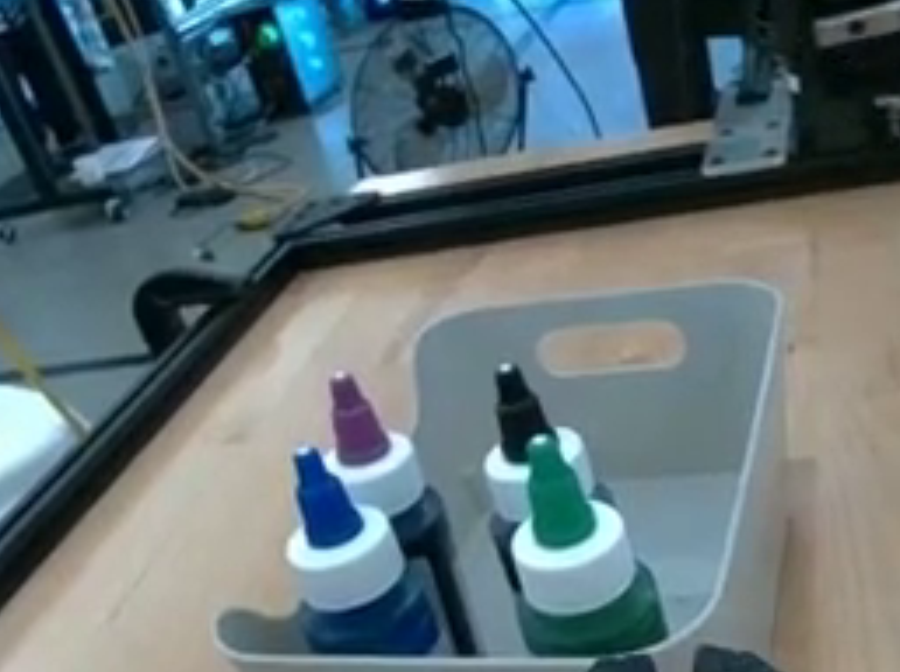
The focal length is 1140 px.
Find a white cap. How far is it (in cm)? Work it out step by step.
Location: (576, 575)
Edge pixels: (521, 576), (628, 545)
Size in the image = sqrt((628 - 521)^2 + (576 - 545)^2) = 111 px
Actual size ≈ 2.6 cm
Distance from the camera = focal length * actual size / size in the image = 1140 * 2.6 / 111 = 26.7 cm
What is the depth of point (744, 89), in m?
0.802
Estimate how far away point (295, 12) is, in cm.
426.9
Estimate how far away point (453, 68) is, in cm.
333.2
